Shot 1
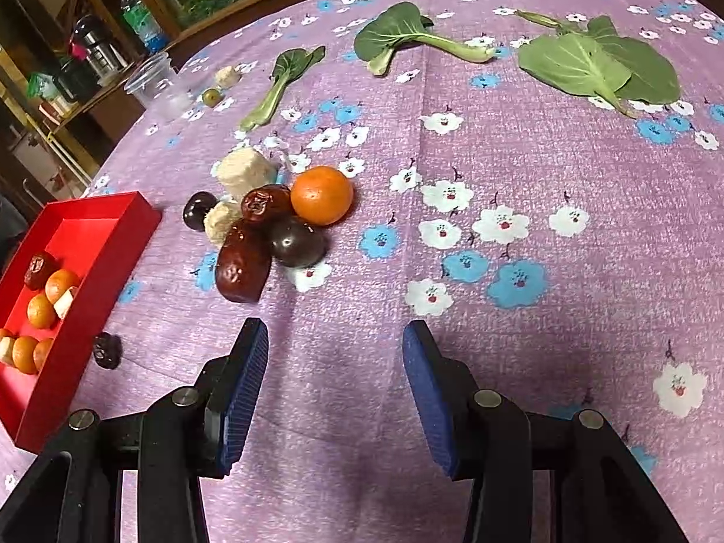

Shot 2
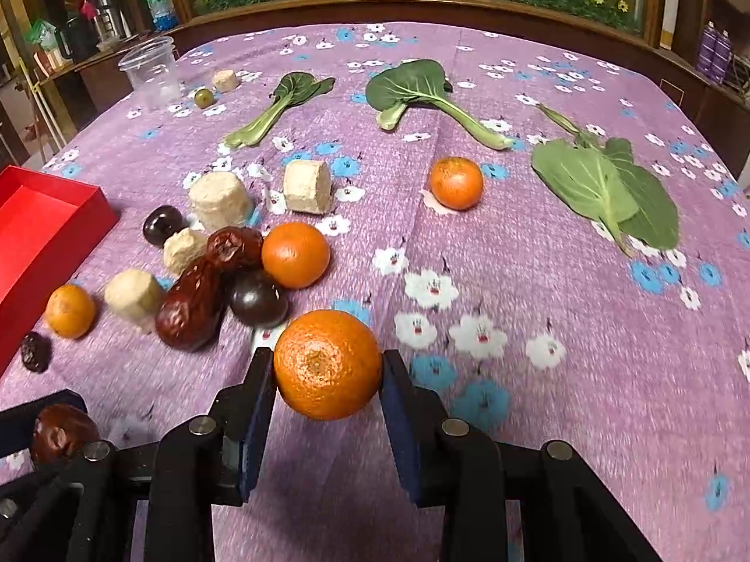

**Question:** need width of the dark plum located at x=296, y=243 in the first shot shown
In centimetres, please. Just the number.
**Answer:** 3.1

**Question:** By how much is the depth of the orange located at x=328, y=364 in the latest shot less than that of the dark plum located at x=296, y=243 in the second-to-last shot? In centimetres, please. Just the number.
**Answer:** 8.0

